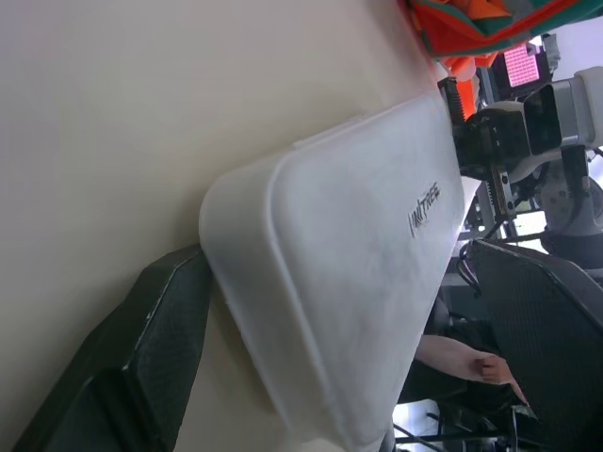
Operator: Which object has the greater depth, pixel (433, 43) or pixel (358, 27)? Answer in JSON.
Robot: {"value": "pixel (433, 43)"}
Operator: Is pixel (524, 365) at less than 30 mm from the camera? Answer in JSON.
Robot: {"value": false}
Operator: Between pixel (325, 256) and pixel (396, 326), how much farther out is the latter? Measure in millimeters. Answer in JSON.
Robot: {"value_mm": 25}
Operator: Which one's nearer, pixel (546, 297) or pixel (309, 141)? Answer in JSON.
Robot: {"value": "pixel (546, 297)"}
